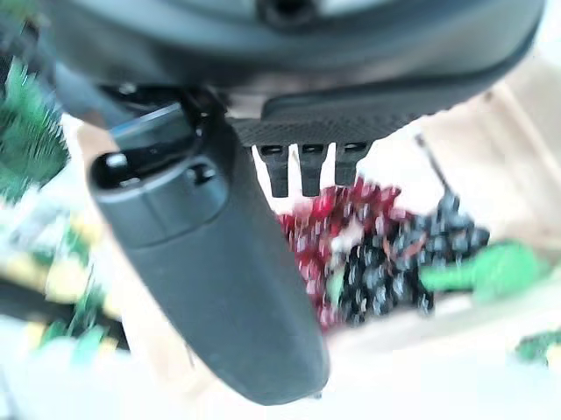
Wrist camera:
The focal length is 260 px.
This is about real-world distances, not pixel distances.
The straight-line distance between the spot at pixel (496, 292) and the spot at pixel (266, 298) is 21.9 centimeters.
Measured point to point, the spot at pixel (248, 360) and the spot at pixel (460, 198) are 25.5 centimeters apart.
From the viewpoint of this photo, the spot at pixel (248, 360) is 7.8 centimeters away.
